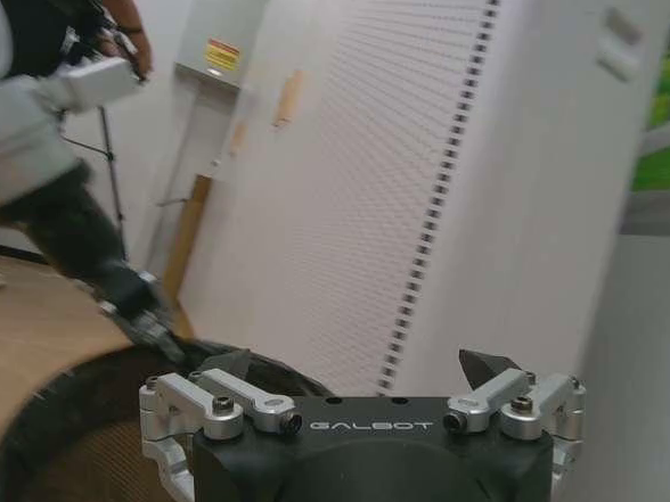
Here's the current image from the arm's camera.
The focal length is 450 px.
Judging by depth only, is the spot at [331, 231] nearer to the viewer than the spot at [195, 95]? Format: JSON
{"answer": true}
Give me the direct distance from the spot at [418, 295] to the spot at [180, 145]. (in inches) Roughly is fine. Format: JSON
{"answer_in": 104}
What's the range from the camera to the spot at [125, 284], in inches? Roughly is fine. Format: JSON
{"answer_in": 13}
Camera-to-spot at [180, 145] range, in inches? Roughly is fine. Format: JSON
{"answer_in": 110}
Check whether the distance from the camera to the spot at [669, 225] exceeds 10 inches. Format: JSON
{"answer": true}
